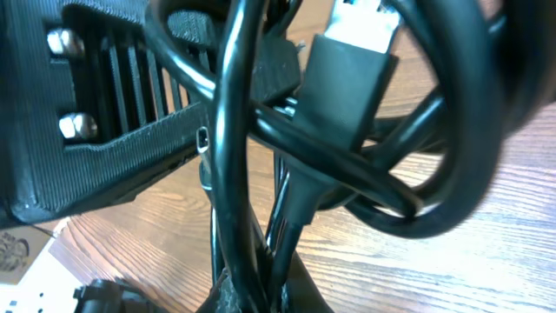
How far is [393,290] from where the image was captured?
1.164 feet

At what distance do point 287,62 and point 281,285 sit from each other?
0.063m

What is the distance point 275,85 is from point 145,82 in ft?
0.120

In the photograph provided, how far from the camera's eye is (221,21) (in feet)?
0.272

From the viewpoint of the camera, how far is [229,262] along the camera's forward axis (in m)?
0.061

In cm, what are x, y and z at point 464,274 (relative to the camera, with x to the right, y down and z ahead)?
(22.3, 14.1, 32.9)

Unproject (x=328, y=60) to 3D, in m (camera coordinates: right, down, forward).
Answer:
(0.011, -0.020, 0.060)

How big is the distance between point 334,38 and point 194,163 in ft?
2.202

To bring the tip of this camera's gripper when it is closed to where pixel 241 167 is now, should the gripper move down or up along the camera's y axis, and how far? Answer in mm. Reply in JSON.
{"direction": "up", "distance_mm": 32}

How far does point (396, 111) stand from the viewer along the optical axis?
49.2 centimetres

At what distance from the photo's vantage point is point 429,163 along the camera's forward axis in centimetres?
41.7

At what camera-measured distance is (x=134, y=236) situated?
659 mm

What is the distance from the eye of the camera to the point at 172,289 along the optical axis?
0.524 meters

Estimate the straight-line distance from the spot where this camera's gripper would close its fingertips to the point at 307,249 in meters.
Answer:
0.365

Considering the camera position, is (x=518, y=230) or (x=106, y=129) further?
(x=518, y=230)

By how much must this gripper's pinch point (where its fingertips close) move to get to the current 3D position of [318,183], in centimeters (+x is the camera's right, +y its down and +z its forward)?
(1.0, -2.9, -3.1)

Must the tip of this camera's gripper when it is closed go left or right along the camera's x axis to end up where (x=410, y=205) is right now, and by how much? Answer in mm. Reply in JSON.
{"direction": "right", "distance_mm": 30}

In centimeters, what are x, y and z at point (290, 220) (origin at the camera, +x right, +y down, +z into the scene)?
(0.4, 1.6, 6.9)

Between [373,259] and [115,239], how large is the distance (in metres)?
0.614

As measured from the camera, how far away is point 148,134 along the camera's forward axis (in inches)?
2.72

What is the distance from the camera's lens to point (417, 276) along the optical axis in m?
0.351

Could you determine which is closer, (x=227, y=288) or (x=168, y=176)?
(x=227, y=288)

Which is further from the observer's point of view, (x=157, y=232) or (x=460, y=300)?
(x=157, y=232)

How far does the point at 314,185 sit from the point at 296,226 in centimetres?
1.2

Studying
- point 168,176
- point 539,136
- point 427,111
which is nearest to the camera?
point 427,111

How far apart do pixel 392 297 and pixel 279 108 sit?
358mm

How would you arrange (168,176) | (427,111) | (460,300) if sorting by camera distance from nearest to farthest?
1. (427,111)
2. (460,300)
3. (168,176)
